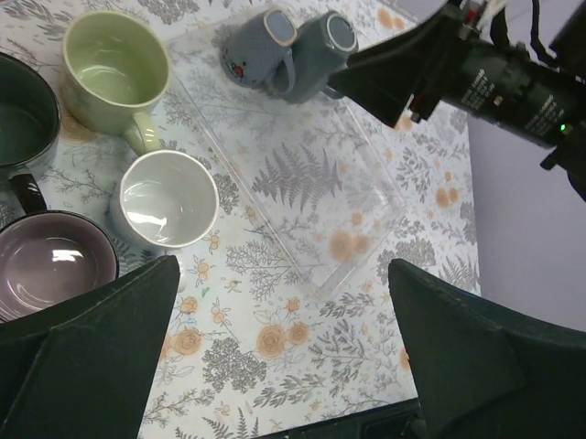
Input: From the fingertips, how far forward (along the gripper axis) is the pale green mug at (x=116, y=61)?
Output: 27.6 centimetres
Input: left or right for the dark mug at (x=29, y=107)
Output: Left
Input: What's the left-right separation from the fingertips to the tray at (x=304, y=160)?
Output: 2.6 centimetres right
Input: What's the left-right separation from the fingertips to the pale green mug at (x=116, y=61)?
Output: 17.3 centimetres left
